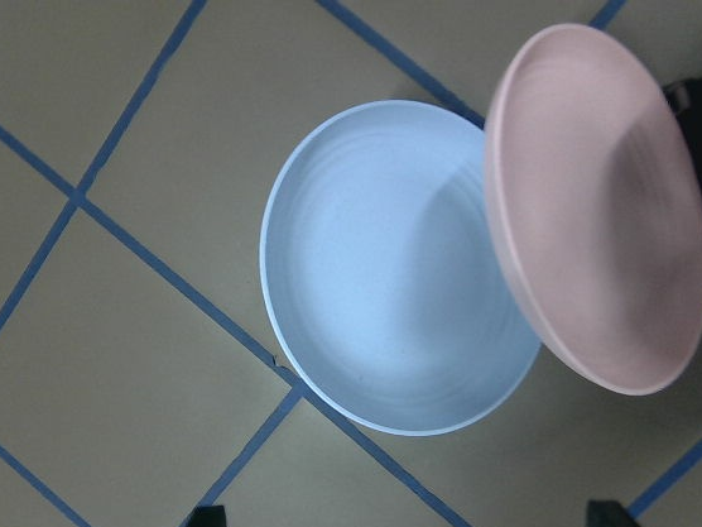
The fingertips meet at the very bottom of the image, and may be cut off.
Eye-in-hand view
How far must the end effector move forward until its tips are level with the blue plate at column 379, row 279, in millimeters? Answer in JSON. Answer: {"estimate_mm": 234}
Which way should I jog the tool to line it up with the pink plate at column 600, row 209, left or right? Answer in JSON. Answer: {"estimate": "right"}
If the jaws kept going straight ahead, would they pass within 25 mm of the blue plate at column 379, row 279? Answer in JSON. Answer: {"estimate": false}
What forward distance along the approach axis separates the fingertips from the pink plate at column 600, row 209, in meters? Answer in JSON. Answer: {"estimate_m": 0.200}
